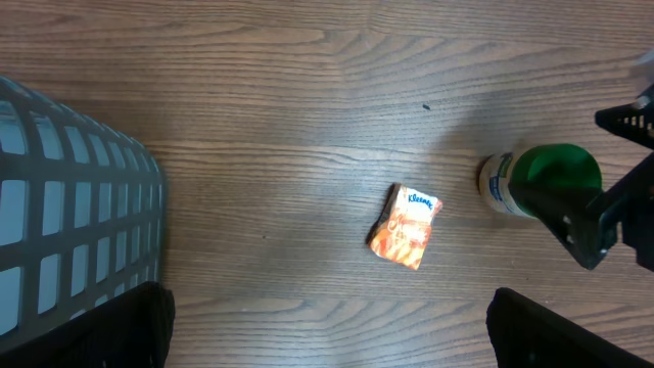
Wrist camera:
the bottle seen at x=548, y=168 left-right relation to gripper ... Right
the bottle seen at x=548, y=168 distance along gripper axis ... 18.3 centimetres
the basket seen at x=71, y=204 left-right relation to gripper ... Left
sensor-to-basket seen at x=71, y=204 distance ... 16.9 centimetres
